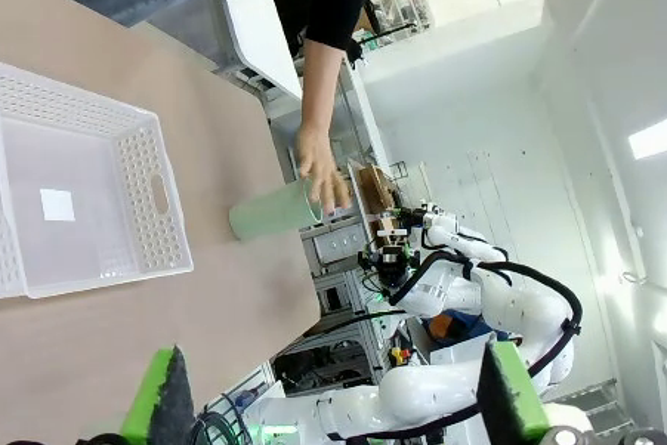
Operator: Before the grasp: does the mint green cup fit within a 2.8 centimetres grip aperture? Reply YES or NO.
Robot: NO
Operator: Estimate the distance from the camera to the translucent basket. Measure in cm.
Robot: 58
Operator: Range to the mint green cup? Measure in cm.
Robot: 94
